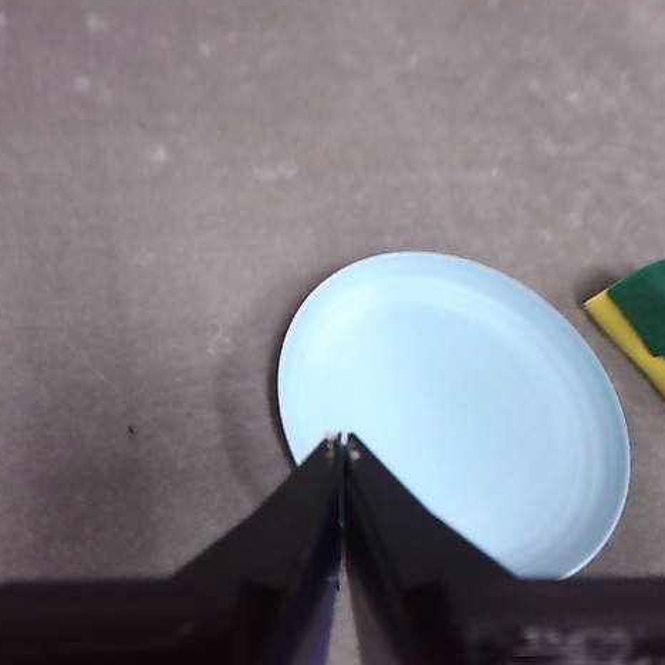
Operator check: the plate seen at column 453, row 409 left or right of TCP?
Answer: right
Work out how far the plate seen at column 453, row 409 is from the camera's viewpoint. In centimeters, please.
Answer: 37.7
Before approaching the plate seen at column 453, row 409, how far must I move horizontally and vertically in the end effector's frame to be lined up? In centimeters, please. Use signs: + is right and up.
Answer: (6.5, -10.7)
